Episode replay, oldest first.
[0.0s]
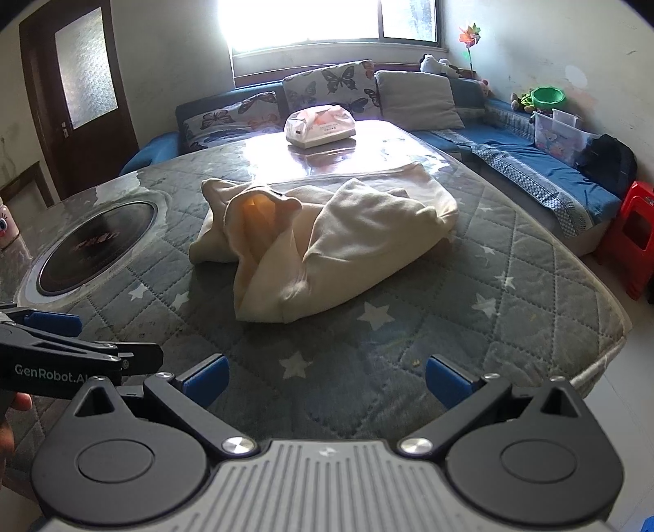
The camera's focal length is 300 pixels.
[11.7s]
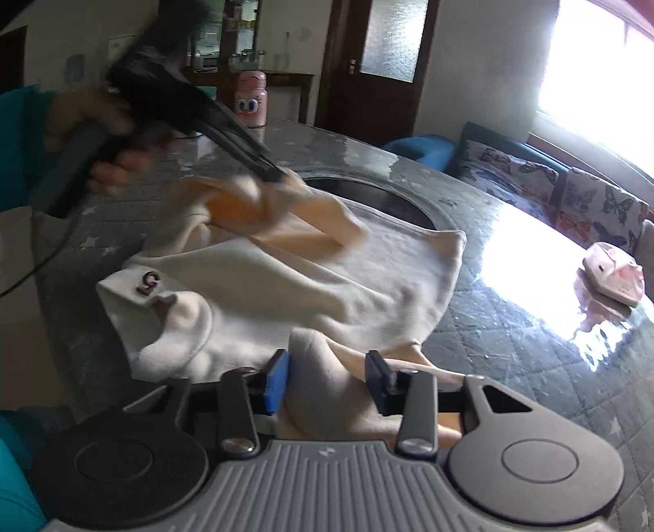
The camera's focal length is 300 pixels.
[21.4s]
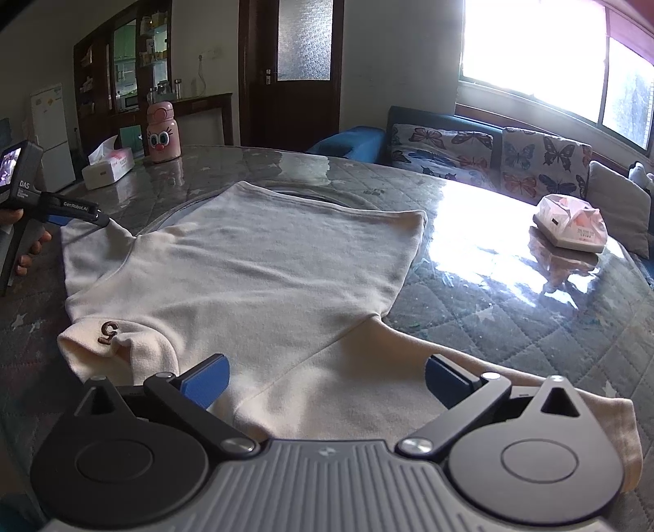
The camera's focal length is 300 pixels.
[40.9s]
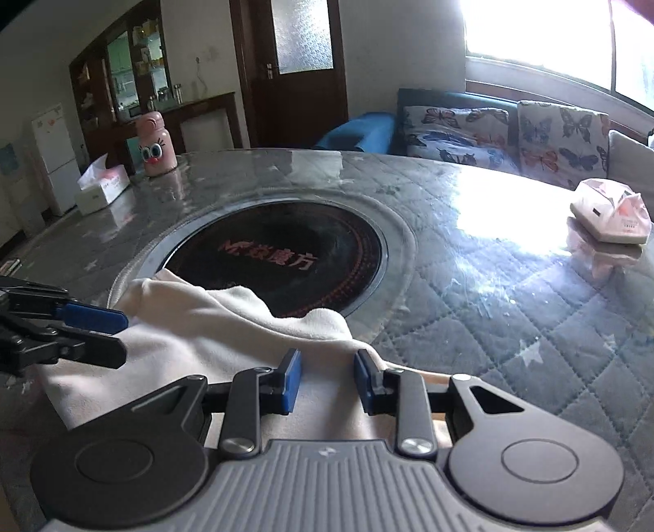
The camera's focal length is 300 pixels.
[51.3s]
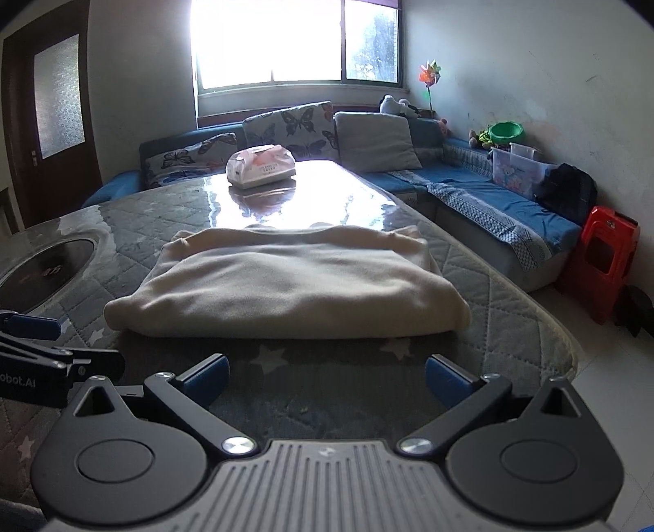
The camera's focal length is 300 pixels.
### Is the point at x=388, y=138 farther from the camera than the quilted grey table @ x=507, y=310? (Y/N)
Y

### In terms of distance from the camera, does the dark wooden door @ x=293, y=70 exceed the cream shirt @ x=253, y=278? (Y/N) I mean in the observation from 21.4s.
Y

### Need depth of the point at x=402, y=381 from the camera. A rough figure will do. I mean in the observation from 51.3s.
Somewhere near 18 centimetres.

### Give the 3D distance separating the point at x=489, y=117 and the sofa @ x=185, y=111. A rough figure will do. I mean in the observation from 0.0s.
Straight line: 216 centimetres.

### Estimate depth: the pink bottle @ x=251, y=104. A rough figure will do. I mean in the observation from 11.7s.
64 centimetres.

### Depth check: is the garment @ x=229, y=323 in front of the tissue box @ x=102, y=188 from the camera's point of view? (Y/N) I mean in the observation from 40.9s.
Y

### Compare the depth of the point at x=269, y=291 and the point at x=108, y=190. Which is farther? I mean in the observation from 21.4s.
Looks like the point at x=108, y=190.

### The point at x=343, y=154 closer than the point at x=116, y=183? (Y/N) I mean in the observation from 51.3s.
N

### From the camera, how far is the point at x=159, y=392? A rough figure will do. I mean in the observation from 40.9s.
Around 7 centimetres.

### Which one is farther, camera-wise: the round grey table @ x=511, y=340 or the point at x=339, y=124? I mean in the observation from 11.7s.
That would be the point at x=339, y=124.

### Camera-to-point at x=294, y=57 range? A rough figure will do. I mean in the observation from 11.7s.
Looks like 204 centimetres.

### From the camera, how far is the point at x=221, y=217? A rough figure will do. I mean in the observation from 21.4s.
Estimated at 37 centimetres.

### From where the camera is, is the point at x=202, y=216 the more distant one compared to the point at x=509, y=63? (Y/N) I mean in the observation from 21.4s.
N

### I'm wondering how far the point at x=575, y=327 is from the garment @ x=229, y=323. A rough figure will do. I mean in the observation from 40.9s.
Roughly 25 centimetres in a straight line.

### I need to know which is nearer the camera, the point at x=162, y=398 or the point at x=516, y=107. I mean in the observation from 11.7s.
The closer one is the point at x=162, y=398.

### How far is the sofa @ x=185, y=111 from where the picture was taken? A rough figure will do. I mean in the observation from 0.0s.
It's 157 centimetres away.

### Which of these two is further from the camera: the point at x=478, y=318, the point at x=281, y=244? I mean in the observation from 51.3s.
Looks like the point at x=281, y=244.

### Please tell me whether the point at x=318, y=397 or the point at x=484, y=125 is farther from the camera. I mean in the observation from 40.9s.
The more distant is the point at x=484, y=125.

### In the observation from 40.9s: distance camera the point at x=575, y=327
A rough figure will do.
Its depth is about 18 centimetres.

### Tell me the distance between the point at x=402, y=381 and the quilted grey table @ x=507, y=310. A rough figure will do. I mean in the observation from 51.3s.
~13 centimetres

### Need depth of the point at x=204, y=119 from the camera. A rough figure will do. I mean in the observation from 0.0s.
It's about 156 centimetres away.

